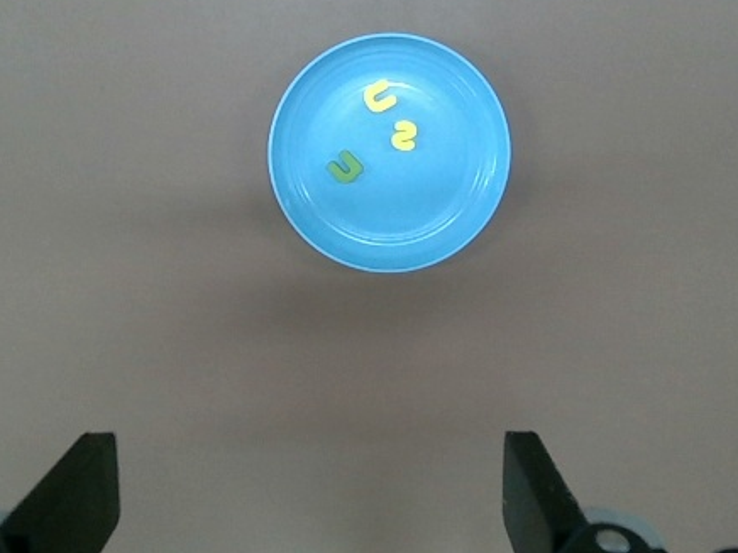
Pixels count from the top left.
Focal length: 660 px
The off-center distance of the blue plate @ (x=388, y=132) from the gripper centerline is 3.8 cm right.
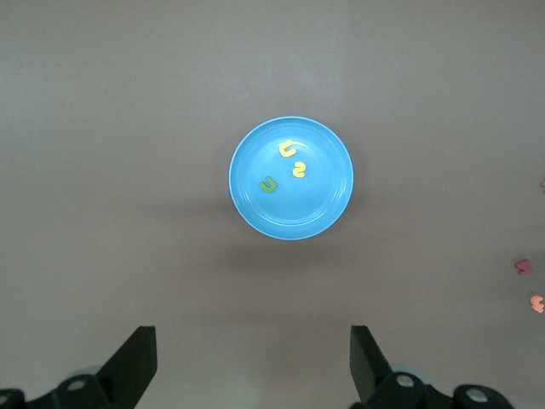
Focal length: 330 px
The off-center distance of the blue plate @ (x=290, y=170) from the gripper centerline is 3.5 cm right.
